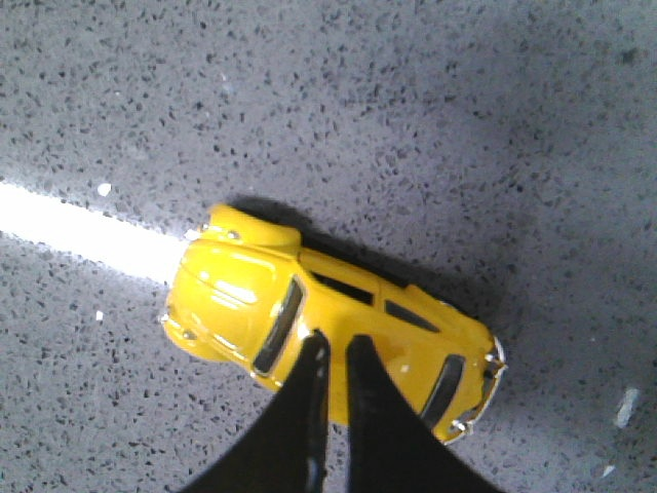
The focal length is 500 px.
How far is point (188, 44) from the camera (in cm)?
16.3
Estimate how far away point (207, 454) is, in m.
0.177
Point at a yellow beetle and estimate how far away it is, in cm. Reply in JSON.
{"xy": [252, 292], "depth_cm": 13.9}
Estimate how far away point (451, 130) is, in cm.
16.7
